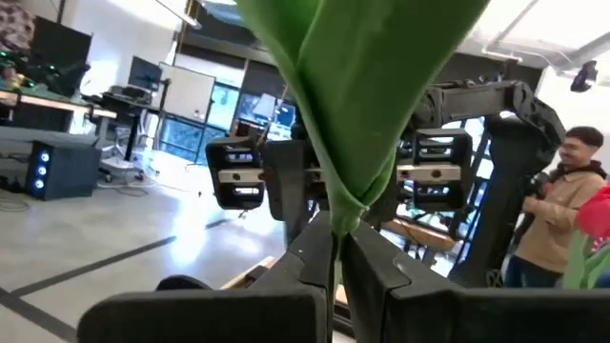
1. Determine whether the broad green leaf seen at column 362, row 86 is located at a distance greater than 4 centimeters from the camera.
yes
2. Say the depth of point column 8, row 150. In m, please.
Somewhere near 2.606 meters.
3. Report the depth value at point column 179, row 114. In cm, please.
Maybe 480.8 centimeters.
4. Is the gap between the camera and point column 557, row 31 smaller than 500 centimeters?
yes
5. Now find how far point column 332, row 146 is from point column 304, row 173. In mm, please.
It's about 130 millimeters.
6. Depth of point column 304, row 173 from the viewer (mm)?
Close to 205 millimeters.
